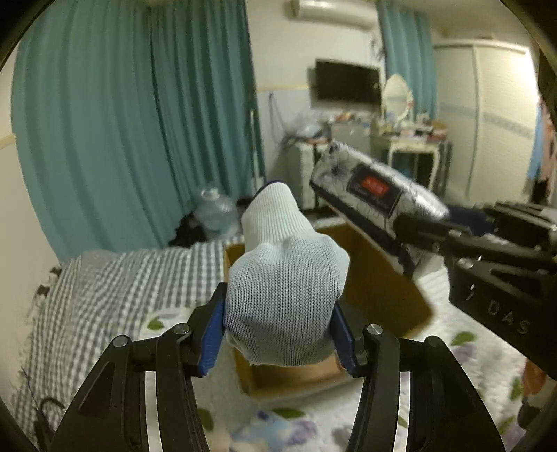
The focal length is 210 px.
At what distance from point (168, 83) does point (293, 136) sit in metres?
1.308

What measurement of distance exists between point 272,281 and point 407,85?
8.975ft

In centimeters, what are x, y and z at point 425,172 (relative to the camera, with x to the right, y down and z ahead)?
(173.7, -72.1, 200.6)

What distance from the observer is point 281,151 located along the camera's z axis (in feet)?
6.475

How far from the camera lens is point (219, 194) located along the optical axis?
4.837 feet

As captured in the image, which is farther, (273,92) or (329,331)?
(273,92)

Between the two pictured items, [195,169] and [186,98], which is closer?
[186,98]

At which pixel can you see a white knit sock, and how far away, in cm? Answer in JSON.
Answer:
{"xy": [284, 296], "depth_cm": 9.0}

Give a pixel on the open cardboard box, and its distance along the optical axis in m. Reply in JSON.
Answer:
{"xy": [383, 289], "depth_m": 0.287}

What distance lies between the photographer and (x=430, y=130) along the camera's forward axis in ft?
5.467

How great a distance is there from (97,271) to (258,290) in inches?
21.48

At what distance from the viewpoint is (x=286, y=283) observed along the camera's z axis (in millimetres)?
93

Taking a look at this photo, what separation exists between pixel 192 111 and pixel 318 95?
1.189 m

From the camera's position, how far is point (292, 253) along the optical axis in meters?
0.102

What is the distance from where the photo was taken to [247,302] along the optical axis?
0.298 ft

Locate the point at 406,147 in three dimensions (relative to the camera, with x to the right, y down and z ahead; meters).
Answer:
(1.254, -0.840, 1.678)

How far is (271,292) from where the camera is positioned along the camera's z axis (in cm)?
9.1

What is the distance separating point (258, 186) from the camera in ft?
6.592

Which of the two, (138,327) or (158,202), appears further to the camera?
(158,202)
